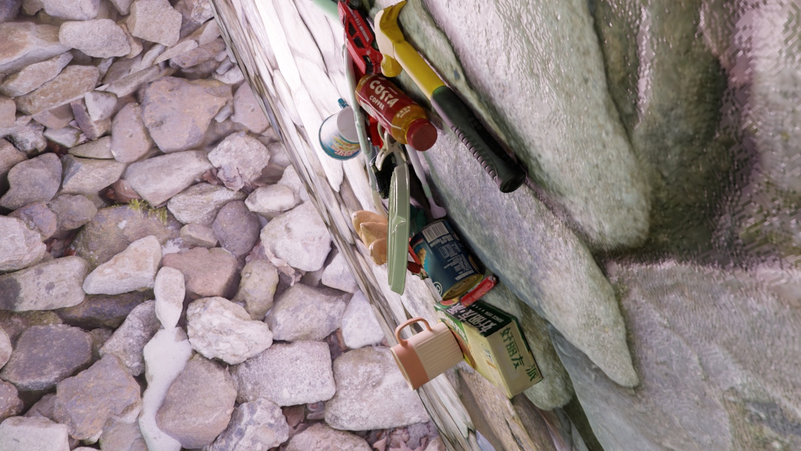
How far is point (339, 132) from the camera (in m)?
1.06
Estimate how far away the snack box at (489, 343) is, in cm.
96.6
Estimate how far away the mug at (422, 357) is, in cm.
102.0
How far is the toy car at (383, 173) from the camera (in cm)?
108.7
